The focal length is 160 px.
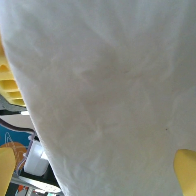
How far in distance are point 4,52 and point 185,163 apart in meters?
0.11

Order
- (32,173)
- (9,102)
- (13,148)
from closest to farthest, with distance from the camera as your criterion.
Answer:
(9,102) < (32,173) < (13,148)

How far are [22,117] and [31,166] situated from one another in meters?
0.35

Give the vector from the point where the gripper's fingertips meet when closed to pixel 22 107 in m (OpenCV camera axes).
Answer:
(-0.055, -0.027, 0.025)

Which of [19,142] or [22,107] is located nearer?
[22,107]

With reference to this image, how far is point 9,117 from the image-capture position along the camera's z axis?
2.188ft

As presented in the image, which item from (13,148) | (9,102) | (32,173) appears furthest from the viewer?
(13,148)

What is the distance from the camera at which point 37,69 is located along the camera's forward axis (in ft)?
0.28

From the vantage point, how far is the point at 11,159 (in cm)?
9.0

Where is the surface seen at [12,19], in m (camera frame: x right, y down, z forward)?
(-0.039, -0.035, 0.071)

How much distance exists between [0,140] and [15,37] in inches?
33.62

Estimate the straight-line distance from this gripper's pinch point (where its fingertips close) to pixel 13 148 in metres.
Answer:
0.84

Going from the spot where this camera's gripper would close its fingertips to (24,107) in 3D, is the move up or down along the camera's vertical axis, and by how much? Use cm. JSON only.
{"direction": "up", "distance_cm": 2.6}

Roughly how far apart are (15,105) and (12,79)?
0.03m

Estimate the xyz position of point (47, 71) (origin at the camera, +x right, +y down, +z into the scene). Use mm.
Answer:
(-28, -15, 89)

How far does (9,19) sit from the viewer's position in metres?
0.07

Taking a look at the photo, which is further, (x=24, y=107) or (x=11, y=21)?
(x=24, y=107)

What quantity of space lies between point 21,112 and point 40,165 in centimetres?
30.0

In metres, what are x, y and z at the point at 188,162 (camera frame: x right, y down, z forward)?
(0.046, 0.032, 0.082)

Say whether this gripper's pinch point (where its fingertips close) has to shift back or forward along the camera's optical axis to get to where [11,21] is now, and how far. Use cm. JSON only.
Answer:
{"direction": "back", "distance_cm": 2.3}

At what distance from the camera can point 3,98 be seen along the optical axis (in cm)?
10.5

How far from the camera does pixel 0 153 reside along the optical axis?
80 millimetres

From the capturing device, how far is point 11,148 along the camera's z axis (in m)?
0.78

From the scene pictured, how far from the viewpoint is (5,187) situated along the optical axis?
0.279ft

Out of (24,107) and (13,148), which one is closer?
(24,107)

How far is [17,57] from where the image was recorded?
0.08 meters

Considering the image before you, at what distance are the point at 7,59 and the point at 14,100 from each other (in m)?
0.04
